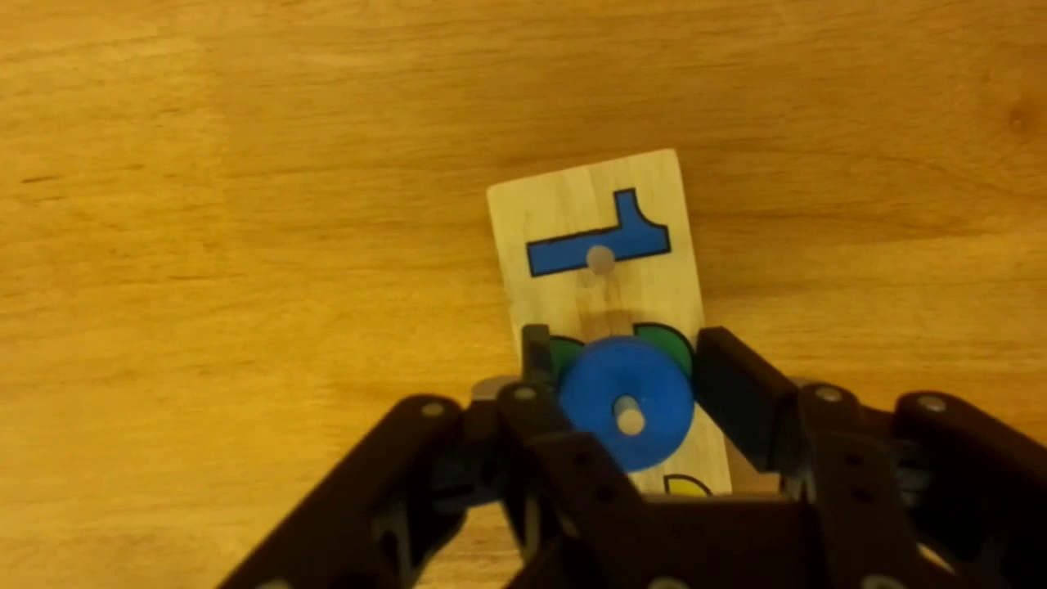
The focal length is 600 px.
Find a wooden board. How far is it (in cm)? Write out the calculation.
Pixel: (590, 305)
Edge pixels: (503, 279), (691, 245)
Span in pixels = √((691 − 503)² + (279 − 245)²) = 191 px
Actual span ≈ 5.6 cm
Distance from the camera = focal length × actual span ÷ span in pixels = 600 × 5.6 ÷ 191 = 17.6 cm
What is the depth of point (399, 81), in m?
0.182
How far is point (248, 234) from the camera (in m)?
0.191
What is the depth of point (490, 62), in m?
0.180
